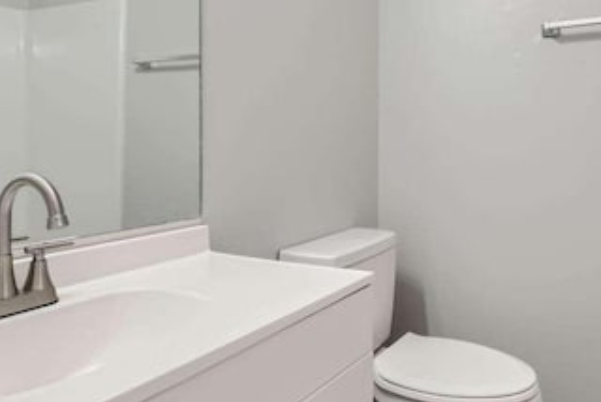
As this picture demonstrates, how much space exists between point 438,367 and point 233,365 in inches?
32.1

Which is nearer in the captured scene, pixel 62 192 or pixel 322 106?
pixel 62 192

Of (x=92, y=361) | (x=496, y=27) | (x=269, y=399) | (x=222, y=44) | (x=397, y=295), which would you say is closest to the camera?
(x=269, y=399)

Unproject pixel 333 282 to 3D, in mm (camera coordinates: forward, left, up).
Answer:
(980, -68, -145)

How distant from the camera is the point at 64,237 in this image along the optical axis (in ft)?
3.57

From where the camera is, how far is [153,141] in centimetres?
122

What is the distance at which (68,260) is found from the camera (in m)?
1.06

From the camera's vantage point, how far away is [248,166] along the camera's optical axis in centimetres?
139

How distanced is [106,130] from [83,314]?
377 mm

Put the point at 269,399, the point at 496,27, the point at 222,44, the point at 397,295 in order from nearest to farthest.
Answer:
1. the point at 269,399
2. the point at 222,44
3. the point at 496,27
4. the point at 397,295

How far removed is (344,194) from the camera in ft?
5.67

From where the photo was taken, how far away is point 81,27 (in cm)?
109

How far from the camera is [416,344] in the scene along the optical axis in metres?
1.55

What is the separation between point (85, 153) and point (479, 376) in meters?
1.03

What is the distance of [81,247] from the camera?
1086 mm

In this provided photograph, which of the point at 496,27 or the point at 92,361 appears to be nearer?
the point at 92,361

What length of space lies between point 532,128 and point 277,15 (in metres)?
0.85

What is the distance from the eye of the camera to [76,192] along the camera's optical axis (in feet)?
3.63

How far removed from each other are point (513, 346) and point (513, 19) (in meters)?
1.07

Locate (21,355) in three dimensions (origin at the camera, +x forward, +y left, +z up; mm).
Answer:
(902, 395, -220)

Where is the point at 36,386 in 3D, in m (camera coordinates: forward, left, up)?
(0.90, 0.37, -0.26)

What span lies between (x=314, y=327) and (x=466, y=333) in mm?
1074
